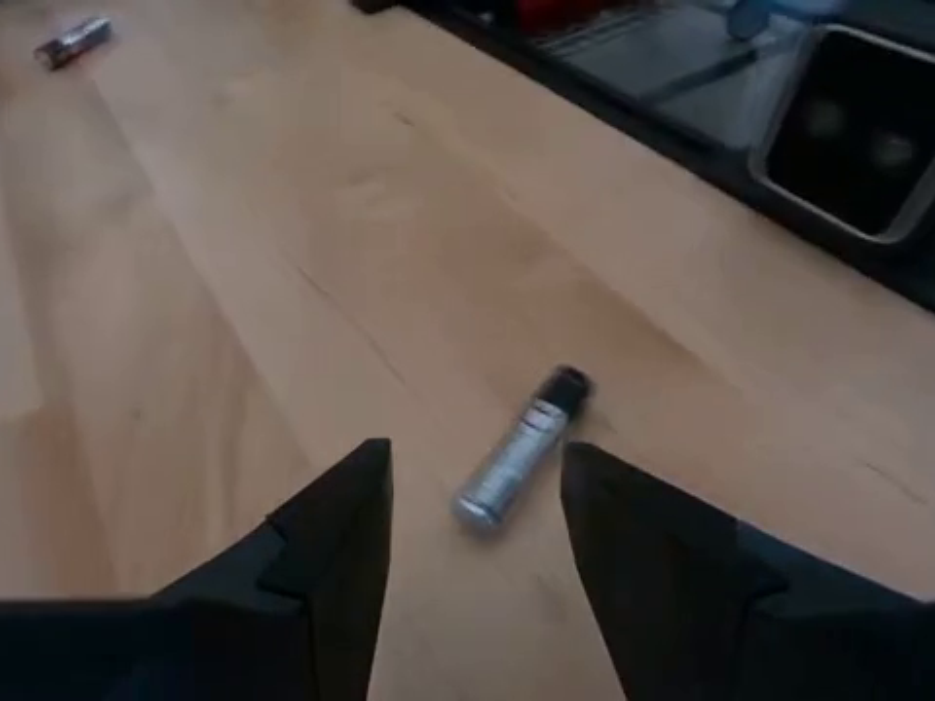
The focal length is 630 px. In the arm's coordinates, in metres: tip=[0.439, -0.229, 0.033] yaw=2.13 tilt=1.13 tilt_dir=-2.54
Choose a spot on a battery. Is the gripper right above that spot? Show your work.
Battery: pixel (90, 32)
Spot straight below the gripper: (479, 540)
Error right in the picture ≈ -0.172 m
Error up in the picture ≈ 0.272 m
Picture right, in the arm's axes = (cos(yaw), sin(yaw)) = (cos(2.13), sin(2.13)) = (-0.531, 0.848)
Picture up, in the arm's axes = (-sin(yaw), cos(yaw)) = (-0.848, -0.531)
Move = error right × picture right + error up × picture up = -0.172 × (-0.531, 0.848) + 0.272 × (-0.848, -0.531) = (-0.139, -0.290) m
New position = tip + move = (0.439, -0.229) + (-0.139, -0.290) = (0.300, -0.519) m
Length of the move = √((-0.139)² + (-0.290)²) = 0.322 m
Lined up (within 0.02 m)? 0.322 ≥ 0.02, so no
